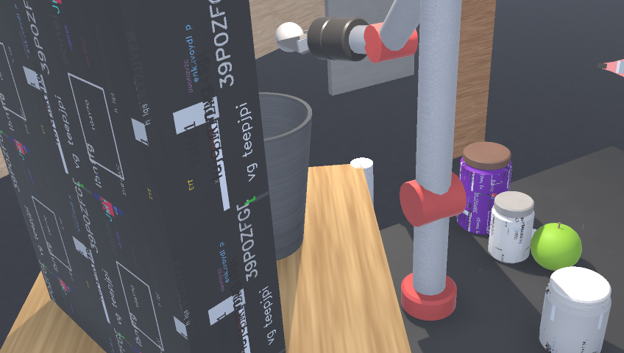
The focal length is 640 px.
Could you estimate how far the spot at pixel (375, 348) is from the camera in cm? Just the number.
40.2
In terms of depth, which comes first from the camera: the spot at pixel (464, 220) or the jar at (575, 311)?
jar at (575, 311)
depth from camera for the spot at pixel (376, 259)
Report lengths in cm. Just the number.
48.2
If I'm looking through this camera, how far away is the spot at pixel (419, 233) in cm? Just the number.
84.2
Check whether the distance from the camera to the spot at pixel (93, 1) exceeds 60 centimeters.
No.
